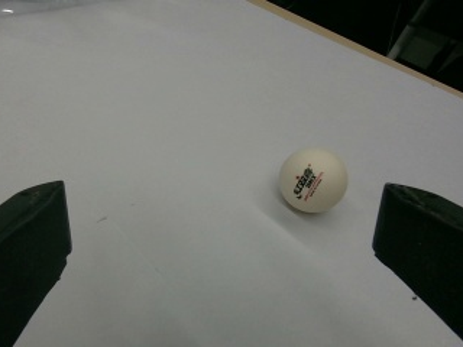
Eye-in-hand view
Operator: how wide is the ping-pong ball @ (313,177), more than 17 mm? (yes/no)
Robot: yes
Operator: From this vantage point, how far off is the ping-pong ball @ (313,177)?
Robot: roughly 17.4 cm
